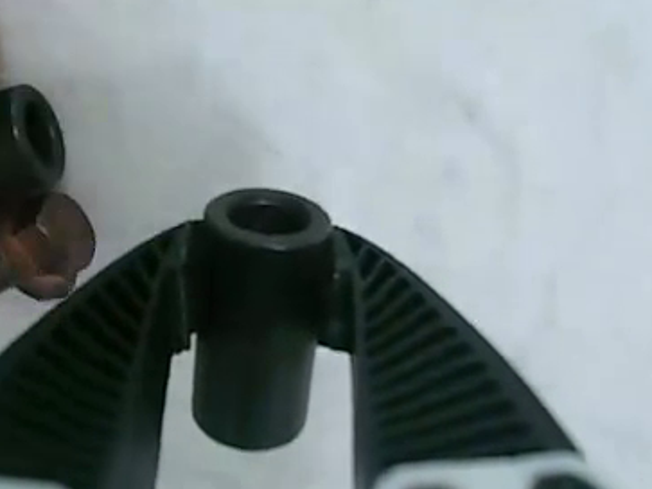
Question: If the arm must approach the copper bolt near (38,240) from the side without crossing over the black sleeve near (255,324) in the image, should it come from the right or left?
a: left
b: right
Answer: a

Question: If the picture were mirrored vertically, on which side of the black sleeve near (255,324) would the copper bolt near (38,240) show up, right or left?
a: right
b: left
Answer: b

